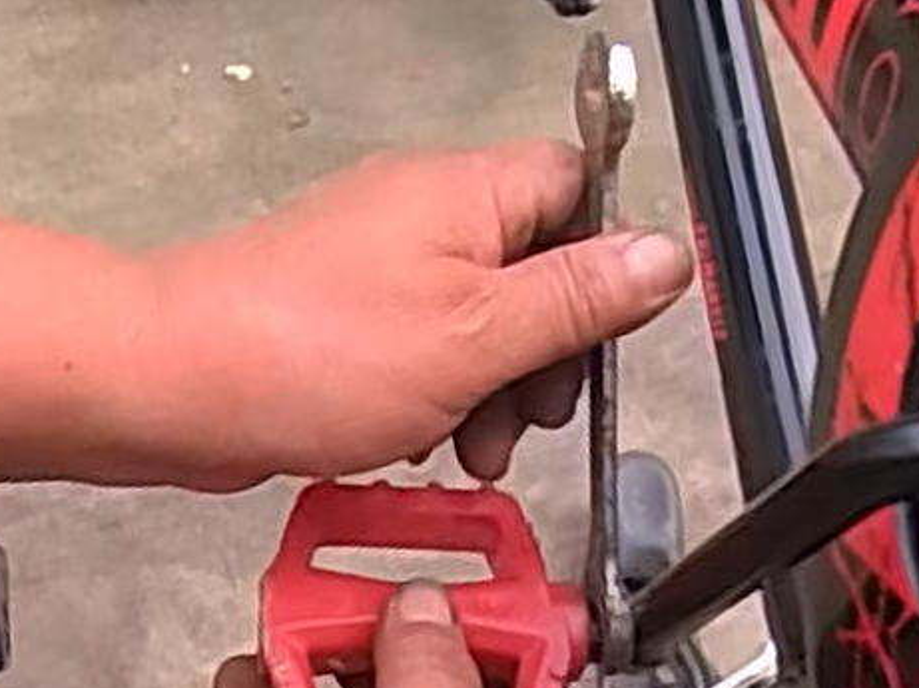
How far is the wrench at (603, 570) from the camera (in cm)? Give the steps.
Opposite edges: (603, 32), (603, 663)
True size parallel to the image plane ≈ 15.1 cm
Apparent size = 663 - 32 = 631 px
Focal length ≈ 1480 px
Distance = focal length * true size / apparent size = 1480 * 15.1 / 631 = 35.4 cm
